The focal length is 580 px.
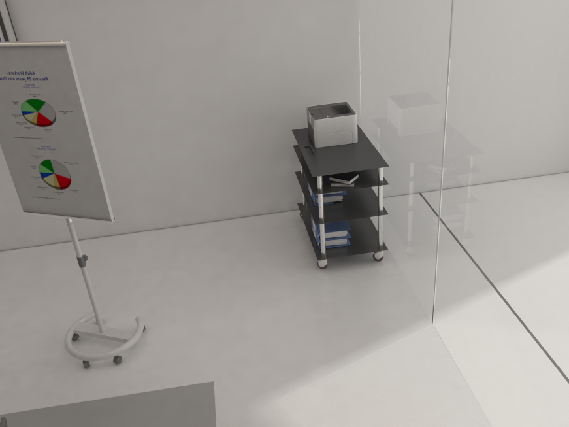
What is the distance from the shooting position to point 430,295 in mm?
3930

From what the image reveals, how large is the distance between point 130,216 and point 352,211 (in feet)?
6.98

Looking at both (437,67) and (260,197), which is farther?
(260,197)

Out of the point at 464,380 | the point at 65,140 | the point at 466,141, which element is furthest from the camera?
the point at 464,380

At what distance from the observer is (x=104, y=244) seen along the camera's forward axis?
5.27 m

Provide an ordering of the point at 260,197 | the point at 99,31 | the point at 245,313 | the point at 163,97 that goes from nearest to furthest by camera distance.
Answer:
the point at 245,313 < the point at 99,31 < the point at 163,97 < the point at 260,197

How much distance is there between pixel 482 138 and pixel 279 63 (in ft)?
8.01

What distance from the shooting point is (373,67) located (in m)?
4.57

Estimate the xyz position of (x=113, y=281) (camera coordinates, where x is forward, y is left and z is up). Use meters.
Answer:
(4.73, 1.40, -0.56)

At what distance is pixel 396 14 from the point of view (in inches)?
151

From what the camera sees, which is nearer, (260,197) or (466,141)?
(466,141)

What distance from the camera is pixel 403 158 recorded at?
13.5 feet

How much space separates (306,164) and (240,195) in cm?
91

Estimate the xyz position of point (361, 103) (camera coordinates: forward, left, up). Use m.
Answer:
(5.09, -0.67, 0.96)

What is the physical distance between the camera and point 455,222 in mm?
3328

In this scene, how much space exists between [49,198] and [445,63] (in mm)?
2440

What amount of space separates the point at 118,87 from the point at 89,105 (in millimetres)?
296

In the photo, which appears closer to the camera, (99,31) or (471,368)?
(471,368)

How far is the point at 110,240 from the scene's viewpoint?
17.5 ft

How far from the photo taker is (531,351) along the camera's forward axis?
8.63 feet

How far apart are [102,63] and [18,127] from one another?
5.03 ft

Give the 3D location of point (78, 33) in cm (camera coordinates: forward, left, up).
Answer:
(454, 162, 141)

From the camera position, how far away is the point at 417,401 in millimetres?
3397
